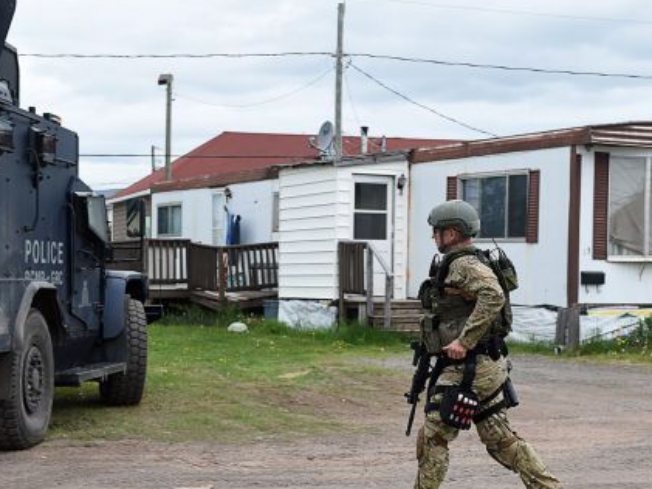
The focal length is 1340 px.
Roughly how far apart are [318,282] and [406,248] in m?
1.62

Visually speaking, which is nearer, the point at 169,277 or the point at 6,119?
the point at 6,119

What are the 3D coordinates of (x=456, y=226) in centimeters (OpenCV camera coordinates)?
(66, -9, 681)

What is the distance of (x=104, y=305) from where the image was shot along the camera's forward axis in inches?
465

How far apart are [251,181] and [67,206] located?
16.0 metres

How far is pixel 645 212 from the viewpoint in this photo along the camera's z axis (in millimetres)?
19448

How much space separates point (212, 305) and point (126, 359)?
43.6ft

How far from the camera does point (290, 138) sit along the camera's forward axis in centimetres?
5415

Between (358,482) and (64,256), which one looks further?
(64,256)

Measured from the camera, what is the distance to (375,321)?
2109 cm

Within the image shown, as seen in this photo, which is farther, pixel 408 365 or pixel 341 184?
pixel 341 184

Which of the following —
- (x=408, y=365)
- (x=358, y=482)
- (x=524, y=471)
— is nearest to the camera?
(x=524, y=471)

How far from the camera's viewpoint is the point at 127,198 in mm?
36671

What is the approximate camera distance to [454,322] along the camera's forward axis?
22.1 ft

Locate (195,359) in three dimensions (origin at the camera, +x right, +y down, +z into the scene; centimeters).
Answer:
(-162, 144, 1664)

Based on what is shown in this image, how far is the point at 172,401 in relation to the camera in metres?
12.5

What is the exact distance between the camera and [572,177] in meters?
19.0

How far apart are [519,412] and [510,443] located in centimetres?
616

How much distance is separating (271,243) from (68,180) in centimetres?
1434

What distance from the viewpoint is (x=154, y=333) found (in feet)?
71.2

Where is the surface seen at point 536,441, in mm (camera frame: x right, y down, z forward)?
(1691, 1586, 10719)

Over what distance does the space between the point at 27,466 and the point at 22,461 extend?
0.69 feet

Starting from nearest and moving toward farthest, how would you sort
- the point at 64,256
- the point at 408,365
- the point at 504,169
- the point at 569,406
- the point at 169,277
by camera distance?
the point at 64,256, the point at 569,406, the point at 408,365, the point at 504,169, the point at 169,277
